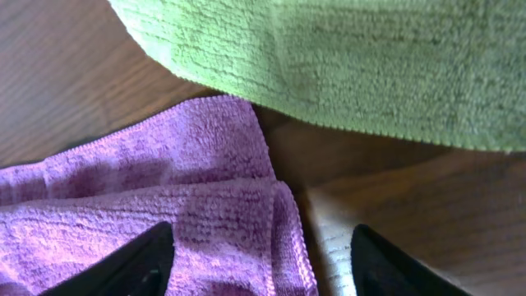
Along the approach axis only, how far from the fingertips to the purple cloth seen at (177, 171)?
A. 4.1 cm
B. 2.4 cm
A
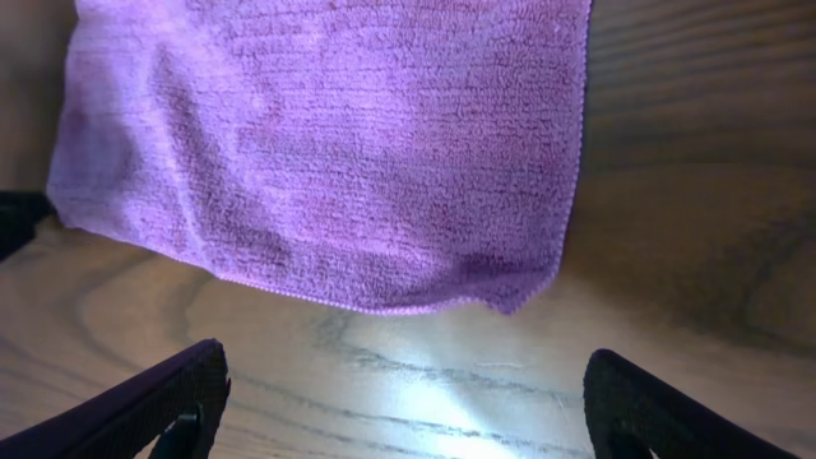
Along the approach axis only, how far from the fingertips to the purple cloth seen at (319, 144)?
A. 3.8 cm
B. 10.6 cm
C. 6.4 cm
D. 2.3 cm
B
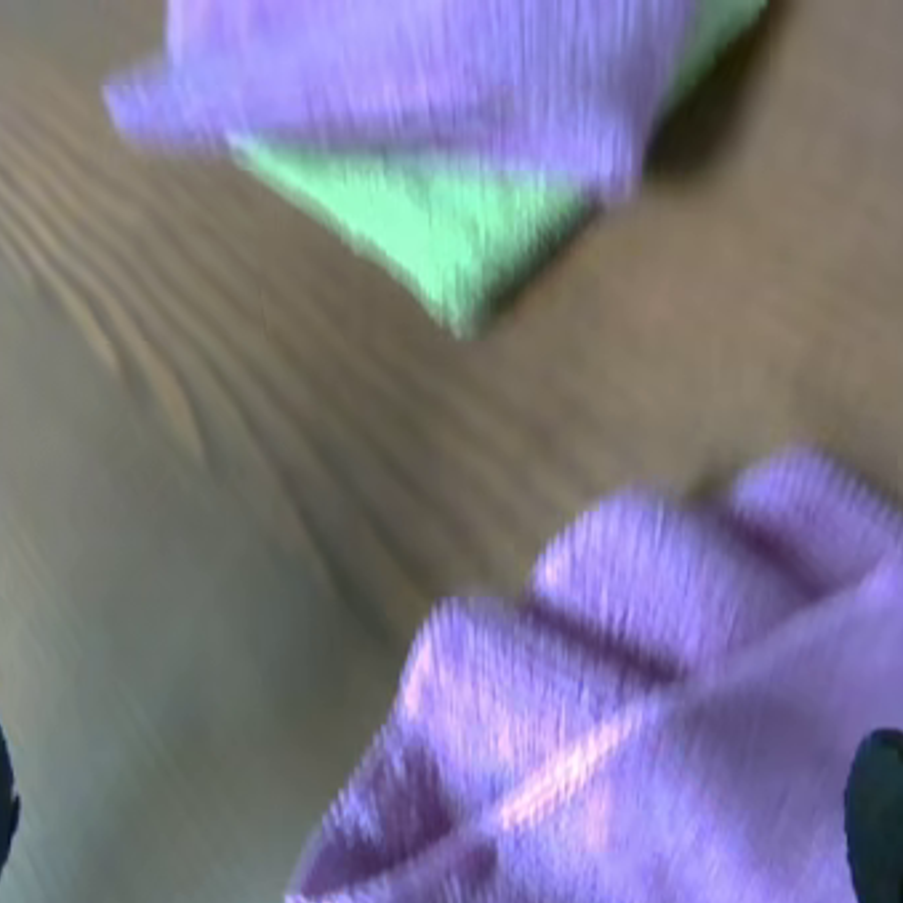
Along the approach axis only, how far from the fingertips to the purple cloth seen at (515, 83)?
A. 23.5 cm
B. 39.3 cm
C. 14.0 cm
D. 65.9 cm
C
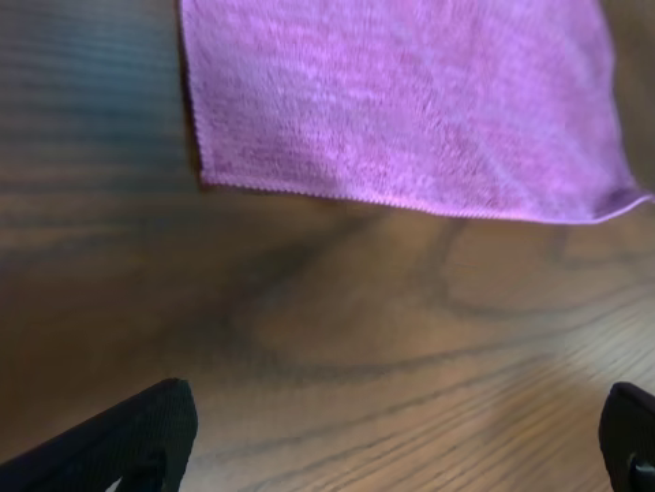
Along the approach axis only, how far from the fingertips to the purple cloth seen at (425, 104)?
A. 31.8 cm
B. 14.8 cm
B
